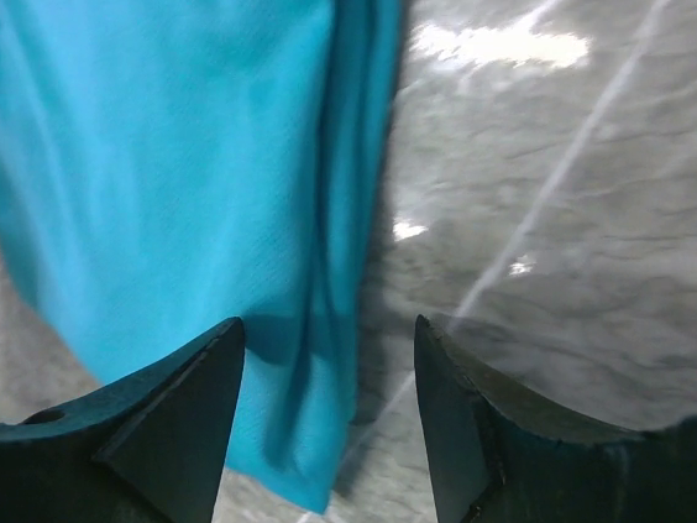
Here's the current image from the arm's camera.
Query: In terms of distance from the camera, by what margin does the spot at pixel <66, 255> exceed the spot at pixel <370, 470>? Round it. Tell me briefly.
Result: Around 3 centimetres, I think.
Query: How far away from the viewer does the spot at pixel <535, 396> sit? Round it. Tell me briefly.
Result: About 9 centimetres from the camera.
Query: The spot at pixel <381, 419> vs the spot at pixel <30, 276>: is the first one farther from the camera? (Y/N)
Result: N
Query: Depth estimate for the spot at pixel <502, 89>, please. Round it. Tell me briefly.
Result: About 12 centimetres.
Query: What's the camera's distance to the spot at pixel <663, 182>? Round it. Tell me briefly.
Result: It's 10 centimetres away.
